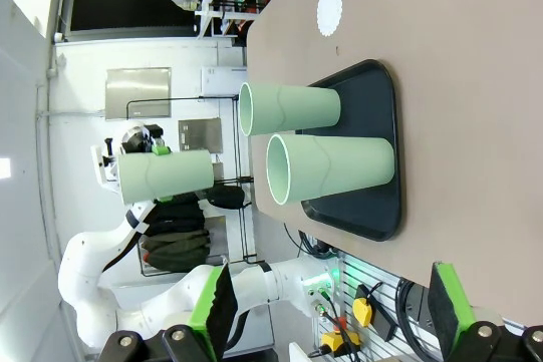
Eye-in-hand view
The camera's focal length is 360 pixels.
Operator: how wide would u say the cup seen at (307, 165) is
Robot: 7.1 cm
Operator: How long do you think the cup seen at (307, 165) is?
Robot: 17.1 cm
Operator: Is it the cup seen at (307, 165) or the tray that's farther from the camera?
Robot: the tray
